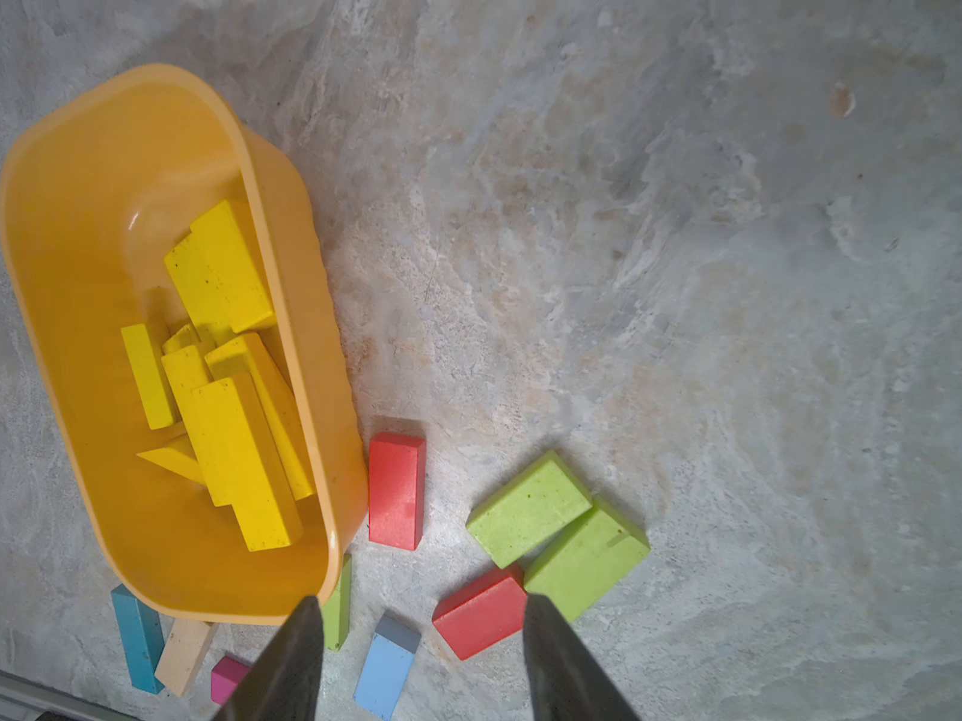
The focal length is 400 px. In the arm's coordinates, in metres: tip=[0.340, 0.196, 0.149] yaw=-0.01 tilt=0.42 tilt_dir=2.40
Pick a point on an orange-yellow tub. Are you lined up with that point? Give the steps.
Orange-yellow tub: at (137, 156)
Where the gripper would land: (507, 430)
Offset right in the picture ≈ -0.198 m
Offset up in the picture ≈ 0.136 m
Picture right, in the arm's axes = (cos(yaw), sin(yaw)) = (cos(-0.01), sin(-0.01)) = (1.000, -0.010)
Picture up, in the arm's axes = (-sin(yaw), cos(yaw)) = (0.010, 1.000)
Move = offset right * picture right + offset up * picture up = -0.198 * (1.000, -0.010) + 0.136 * (0.010, 1.000) = (-0.197, 0.138) m
Target = tip + move = (0.340, 0.196) + (-0.197, 0.138) = (0.143, 0.334) m
Distance to move = sqrt((-0.197)^2 + 0.138^2) = 0.241 m
Lined up (within 0.02 m)? 0.241 >= 0.02, so no
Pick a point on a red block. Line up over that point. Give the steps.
Red block: at (478, 617)
Where the gripper would land: (507, 430)
Offset right in the picture ≈ -0.010 m
Offset up in the picture ≈ -0.101 m
Picture right, in the arm's axes = (cos(yaw), sin(yaw)) = (cos(-0.01), sin(-0.01)) = (1.000, -0.010)
Picture up, in the arm's axes = (-sin(yaw), cos(yaw)) = (0.010, 1.000)
Move = offset right * picture right + offset up * picture up = -0.010 * (1.000, -0.010) + (-0.101) * (0.010, 1.000) = (-0.011, -0.101) m
Target = tip + move = (0.340, 0.196) + (-0.011, -0.101) = (0.329, 0.095) m
Distance to move = sqrt((-0.011)^2 + (-0.101)^2) = 0.102 m
Lined up before the move (within 0.02 m)? 0.102 >= 0.02, so no
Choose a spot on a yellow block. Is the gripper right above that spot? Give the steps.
Yellow block: at (242, 461)
Where the gripper would land: (507, 430)
Offset right in the picture ≈ -0.132 m
Offset up in the picture ≈ -0.015 m
Picture right, in the arm's axes = (cos(yaw), sin(yaw)) = (cos(-0.01), sin(-0.01)) = (1.000, -0.010)
Picture up, in the arm's axes = (-sin(yaw), cos(yaw)) = (0.010, 1.000)
Move = offset right * picture right + offset up * picture up = -0.132 * (1.000, -0.010) + (-0.015) * (0.010, 1.000) = (-0.132, -0.014) m
Target = tip + move = (0.340, 0.196) + (-0.132, -0.014) = (0.208, 0.182) m
Distance to move = sqrt((-0.132)^2 + (-0.014)^2) = 0.133 m
Lined up (within 0.02 m)? 0.133 >= 0.02, so no
